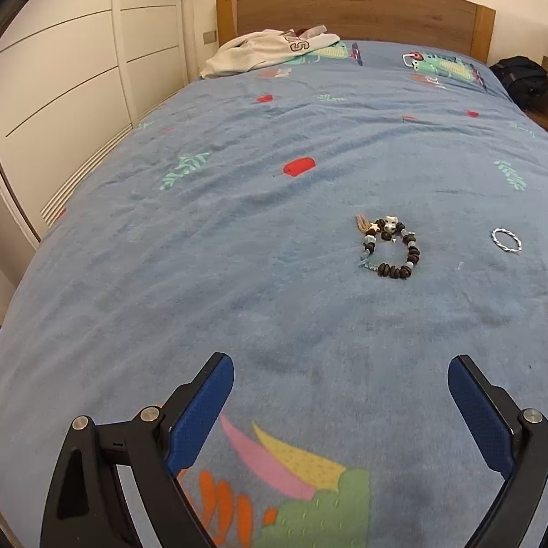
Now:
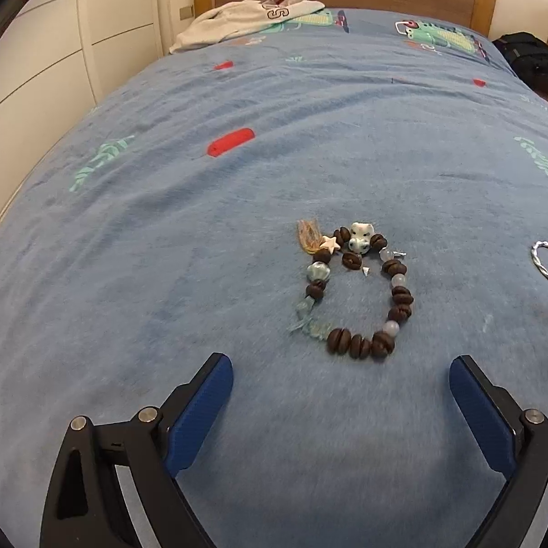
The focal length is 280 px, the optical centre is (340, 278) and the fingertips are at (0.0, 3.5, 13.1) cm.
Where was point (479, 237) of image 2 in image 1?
[455, 224]
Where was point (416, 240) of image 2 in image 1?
[420, 227]
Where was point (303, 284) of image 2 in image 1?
[362, 246]
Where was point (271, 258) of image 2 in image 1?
[344, 233]
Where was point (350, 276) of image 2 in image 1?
[386, 243]
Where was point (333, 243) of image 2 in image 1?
[376, 226]
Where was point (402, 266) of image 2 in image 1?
[413, 238]
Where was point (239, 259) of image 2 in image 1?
[326, 233]
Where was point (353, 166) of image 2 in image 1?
[382, 186]
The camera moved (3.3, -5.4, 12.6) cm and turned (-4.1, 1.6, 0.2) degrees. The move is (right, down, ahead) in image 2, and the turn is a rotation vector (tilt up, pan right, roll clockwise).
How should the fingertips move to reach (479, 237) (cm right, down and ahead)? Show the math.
In image 1: (455, 224)
Lens distortion: large, but it mostly cancels out here
Without the rotation = (455, 224) rotated by (4.1, -1.6, -0.2) degrees = (448, 203)
Disparity in y = 203 - 237 = -34 px
Pixels from centre = 203 - 278 = -75 px
Depth = (focal length * move down - pixels from centre * move ahead) / disparity = (280 * (-5.4) - (-75) * 12.6) / (-34) = (-1512 - (-945)) / (-34) = -567 / (-34) = 16.7 cm
Right of the camera ≈ 9.2 cm
Down from the camera ≈ -2.7 cm
Offset = (right, down, depth) - fingertips = (9.2, -2.7, 16.7) - (0.0, 3.5, 13.1) = (9.2, -6.2, 3.6) cm
Between the fingers? no
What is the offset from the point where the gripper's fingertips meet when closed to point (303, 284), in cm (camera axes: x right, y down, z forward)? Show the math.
In image 1: (362, 246)
Lens distortion: small
Without the rotation = (362, 246) rotated by (4.1, -1.6, -0.2) degrees = (354, 226)
Disparity in y = 226 - 284 = -58 px
Pixels from centre = 226 - 278 = -52 px
Depth = (focal length * move down - pixels from centre * move ahead) / disparity = (280 * (-5.4) - (-52) * 12.6) / (-58) = (-1512 - (-655.2)) / (-58) = -856.8 / (-58) = 14.8 cm
Right of the camera = (x - centre x) * depth / focal length = (303 - 340) * 14.8 / 280 = -2.0 cm
Down from the camera = (y - centre y) * depth / focal length = (284 - 278) * 14.8 / 280 = 0.3 cm
Offset = (right, down, depth) - fingertips = (-2.0, 0.3, 14.8) - (0.0, 3.5, 13.1) = (-2.0, -3.2, 1.7) cm
Between the fingers? no
